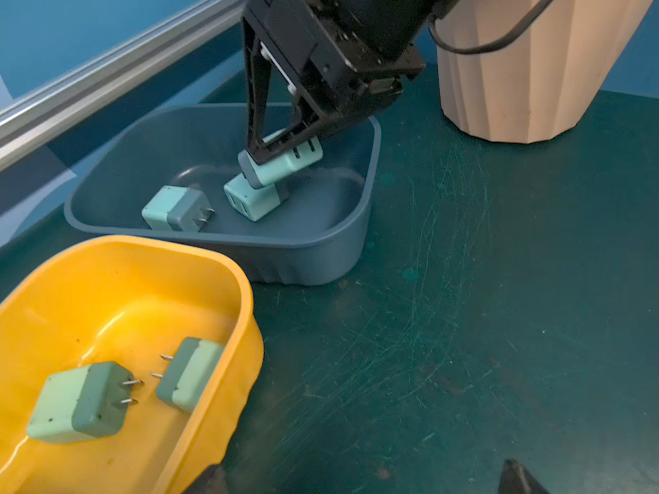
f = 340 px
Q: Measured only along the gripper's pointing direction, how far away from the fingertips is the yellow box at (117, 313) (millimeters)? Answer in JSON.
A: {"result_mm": 153}
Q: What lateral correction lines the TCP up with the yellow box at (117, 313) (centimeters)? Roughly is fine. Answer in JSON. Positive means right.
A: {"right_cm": -18}
